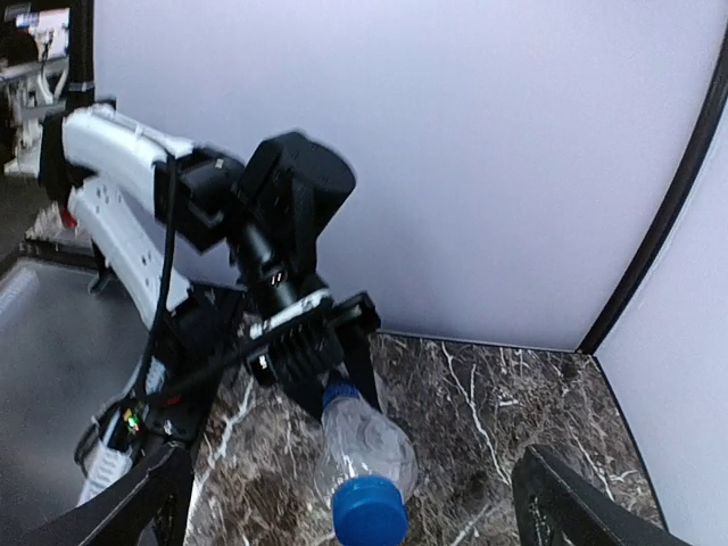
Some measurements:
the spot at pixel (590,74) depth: 44.6 centimeters.
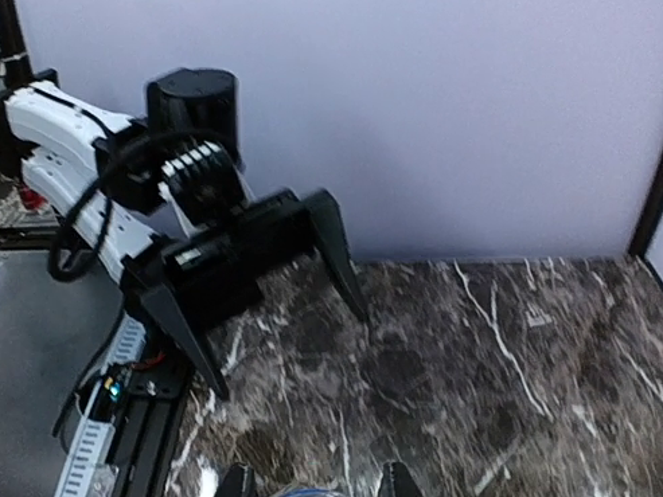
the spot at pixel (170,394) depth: 49.9 centimeters.
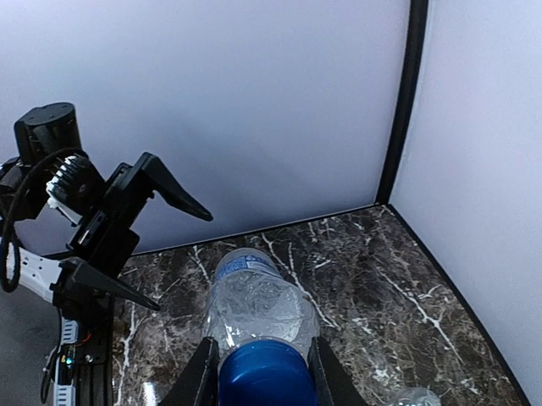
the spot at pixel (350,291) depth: 54.7 centimeters.
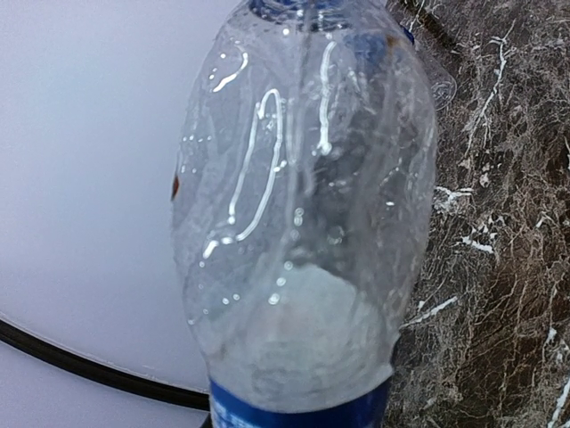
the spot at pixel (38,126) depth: 43.0 centimeters.
